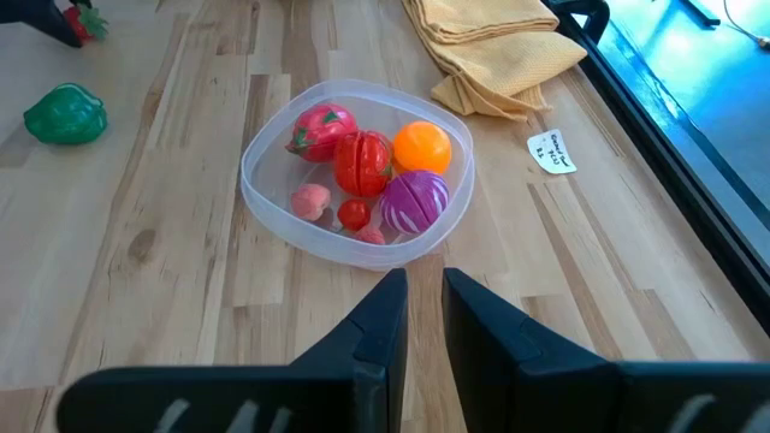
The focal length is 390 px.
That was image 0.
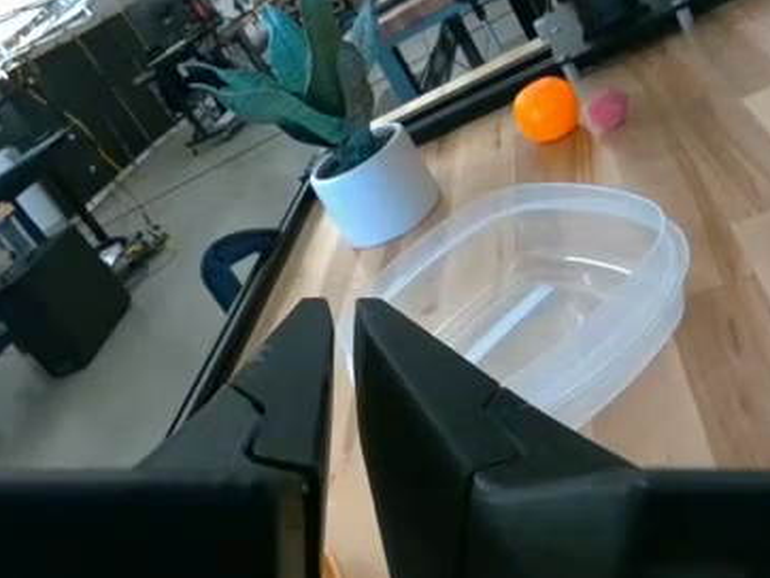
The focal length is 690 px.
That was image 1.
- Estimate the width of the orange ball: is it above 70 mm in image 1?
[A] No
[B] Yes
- [A] No
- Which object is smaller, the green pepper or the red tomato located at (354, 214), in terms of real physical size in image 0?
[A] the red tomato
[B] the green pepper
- [A] the red tomato
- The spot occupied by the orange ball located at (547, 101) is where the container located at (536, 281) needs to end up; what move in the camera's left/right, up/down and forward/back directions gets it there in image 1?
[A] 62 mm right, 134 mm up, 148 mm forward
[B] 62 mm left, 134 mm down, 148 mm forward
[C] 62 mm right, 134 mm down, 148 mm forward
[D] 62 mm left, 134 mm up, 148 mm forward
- [A] 62 mm right, 134 mm up, 148 mm forward
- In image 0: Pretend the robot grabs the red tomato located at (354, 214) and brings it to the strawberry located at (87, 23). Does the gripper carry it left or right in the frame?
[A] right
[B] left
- [B] left
